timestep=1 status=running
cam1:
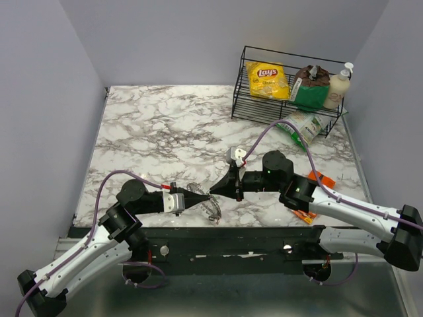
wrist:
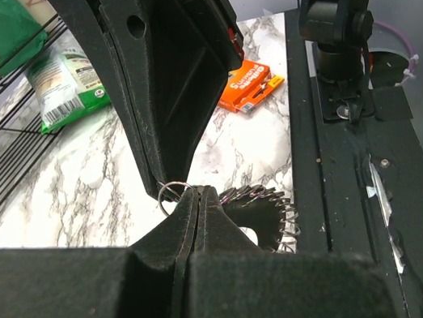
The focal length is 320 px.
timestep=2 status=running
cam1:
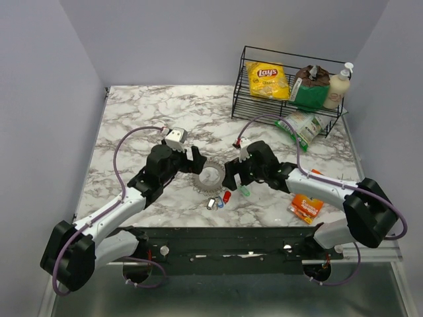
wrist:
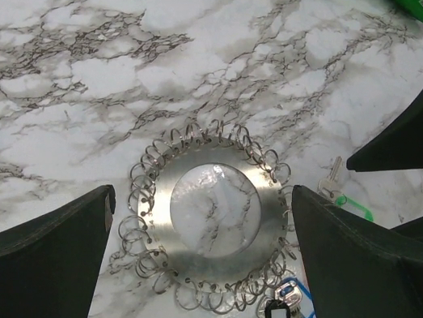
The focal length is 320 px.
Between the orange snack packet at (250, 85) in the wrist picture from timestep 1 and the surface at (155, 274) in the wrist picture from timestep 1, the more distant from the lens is the orange snack packet at (250, 85) in the wrist picture from timestep 1.
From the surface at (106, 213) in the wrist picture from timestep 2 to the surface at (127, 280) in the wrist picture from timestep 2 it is 0.13 meters.
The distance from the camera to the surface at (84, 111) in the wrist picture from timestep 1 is 0.62 meters.
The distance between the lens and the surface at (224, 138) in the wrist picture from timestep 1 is 0.50 meters.
